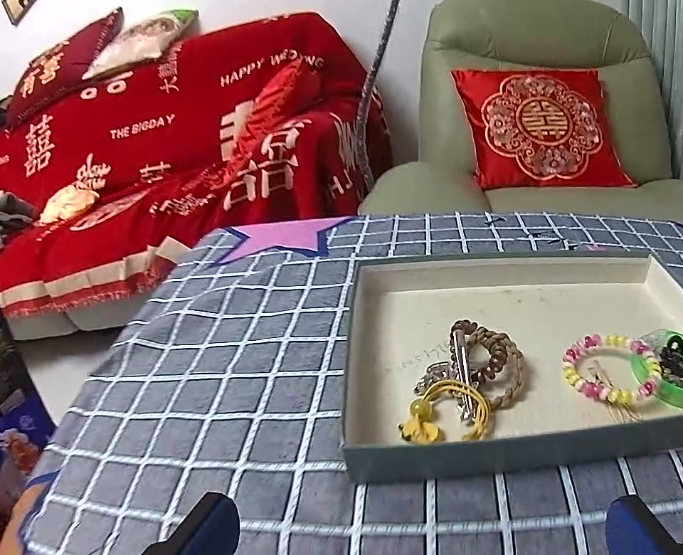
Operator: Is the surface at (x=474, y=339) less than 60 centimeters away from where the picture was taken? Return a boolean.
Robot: True
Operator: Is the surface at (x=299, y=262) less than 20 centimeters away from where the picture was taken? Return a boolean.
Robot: False
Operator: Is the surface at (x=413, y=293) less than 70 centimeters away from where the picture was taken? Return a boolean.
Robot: True
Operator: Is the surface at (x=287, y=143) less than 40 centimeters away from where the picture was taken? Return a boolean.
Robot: False
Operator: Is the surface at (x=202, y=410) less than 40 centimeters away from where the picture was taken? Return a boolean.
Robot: True
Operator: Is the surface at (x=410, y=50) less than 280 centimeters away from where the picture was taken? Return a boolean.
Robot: True
